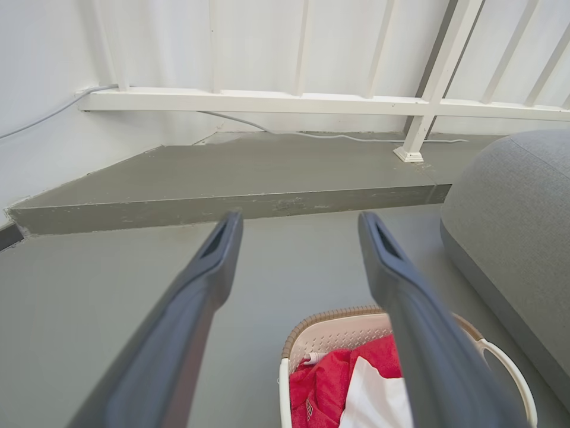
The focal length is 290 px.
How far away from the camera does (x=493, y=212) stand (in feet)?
1.642

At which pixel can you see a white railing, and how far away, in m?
(327, 104), 0.708 m

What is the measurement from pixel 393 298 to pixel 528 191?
20.54 inches

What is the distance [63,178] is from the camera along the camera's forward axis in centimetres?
62.4

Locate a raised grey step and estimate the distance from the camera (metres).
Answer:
(244, 178), 0.727 metres

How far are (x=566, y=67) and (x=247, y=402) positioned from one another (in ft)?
4.277

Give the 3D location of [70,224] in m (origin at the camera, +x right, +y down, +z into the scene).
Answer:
(-0.456, 0.023, 0.613)

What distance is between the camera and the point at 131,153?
741mm

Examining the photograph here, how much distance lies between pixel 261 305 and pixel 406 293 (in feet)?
1.666

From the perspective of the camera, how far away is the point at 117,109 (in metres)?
0.606

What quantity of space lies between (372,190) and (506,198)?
320 mm

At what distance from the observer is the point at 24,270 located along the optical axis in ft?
1.799

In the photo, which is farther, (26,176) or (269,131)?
(269,131)

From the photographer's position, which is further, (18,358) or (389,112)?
(389,112)

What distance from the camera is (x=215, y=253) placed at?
84 millimetres

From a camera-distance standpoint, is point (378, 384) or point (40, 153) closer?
point (378, 384)

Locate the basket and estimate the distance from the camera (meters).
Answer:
(327, 335), 0.419 meters

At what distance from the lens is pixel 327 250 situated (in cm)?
67.2

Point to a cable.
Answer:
(4, 135)

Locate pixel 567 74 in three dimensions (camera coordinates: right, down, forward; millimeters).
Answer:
(939, -462, 883)

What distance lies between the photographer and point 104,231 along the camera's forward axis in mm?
643
